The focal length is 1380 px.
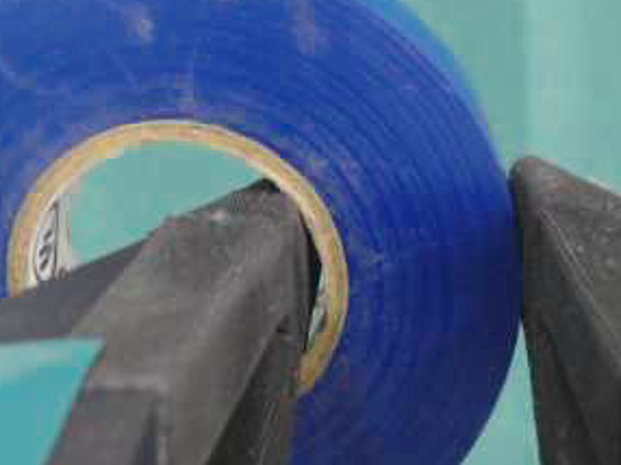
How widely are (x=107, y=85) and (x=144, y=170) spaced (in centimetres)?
21.9

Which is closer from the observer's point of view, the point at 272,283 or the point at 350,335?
the point at 272,283

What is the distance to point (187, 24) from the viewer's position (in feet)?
0.461

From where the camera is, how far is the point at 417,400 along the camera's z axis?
0.157 meters

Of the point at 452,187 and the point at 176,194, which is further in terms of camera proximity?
the point at 176,194

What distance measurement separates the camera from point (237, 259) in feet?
0.404

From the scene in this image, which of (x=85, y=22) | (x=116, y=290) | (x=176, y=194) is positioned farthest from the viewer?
(x=176, y=194)

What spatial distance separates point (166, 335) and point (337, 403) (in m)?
0.060

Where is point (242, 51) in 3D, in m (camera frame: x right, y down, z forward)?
(-0.007, -0.019, 0.141)

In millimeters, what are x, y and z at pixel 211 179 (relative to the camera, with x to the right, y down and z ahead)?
(-26, -14, 362)

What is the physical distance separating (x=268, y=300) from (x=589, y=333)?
0.033 meters

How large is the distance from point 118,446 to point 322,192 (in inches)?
2.66

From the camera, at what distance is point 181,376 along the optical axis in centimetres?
9.2

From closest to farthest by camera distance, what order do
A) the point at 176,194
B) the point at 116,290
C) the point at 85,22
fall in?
the point at 116,290 < the point at 85,22 < the point at 176,194

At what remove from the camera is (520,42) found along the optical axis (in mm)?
355

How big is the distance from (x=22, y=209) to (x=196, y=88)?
2.3cm

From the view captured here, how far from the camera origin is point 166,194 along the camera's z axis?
0.362 m

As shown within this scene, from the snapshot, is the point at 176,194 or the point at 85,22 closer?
the point at 85,22

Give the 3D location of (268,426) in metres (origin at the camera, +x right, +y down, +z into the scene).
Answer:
(-0.004, 0.018, 0.131)

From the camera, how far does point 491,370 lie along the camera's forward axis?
0.155 meters

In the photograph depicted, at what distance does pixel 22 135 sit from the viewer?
14.6 centimetres

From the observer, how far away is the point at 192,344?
0.098 m

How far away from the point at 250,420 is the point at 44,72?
0.044 metres
